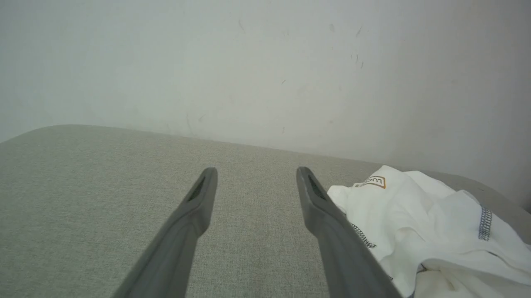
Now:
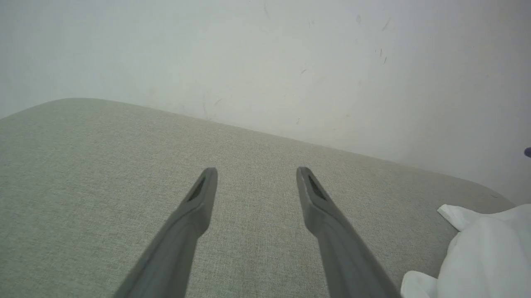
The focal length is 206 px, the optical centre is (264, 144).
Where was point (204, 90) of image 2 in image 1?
[187, 106]
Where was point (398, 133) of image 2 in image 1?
[382, 134]
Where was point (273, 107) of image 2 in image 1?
[257, 119]
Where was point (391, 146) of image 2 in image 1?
[377, 147]
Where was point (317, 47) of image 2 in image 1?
[294, 57]
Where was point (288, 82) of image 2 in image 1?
[270, 93]
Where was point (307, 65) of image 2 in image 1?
[287, 75]
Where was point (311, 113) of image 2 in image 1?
[295, 121]
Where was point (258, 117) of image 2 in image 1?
[243, 130]
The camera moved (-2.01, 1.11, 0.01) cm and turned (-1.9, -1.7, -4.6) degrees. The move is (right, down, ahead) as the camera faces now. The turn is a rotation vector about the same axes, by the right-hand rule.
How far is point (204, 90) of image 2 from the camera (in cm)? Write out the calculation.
Same point in image 1: (187, 106)
Lens distortion: small
Corrected for the turn = (187, 106) rotated by (1.9, 1.7, 4.6) degrees = (197, 94)
Shift in x = 197 - 204 = -7 px, too small to triangulate
Depth ≈ 54.2 cm
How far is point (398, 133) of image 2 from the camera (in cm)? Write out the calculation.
Same point in image 1: (382, 134)
Lens distortion: small
Corrected for the turn = (382, 134) rotated by (1.9, 1.7, 4.6) degrees = (391, 137)
Shift in x = 391 - 398 = -7 px, too small to triangulate
Depth ≈ 57.3 cm
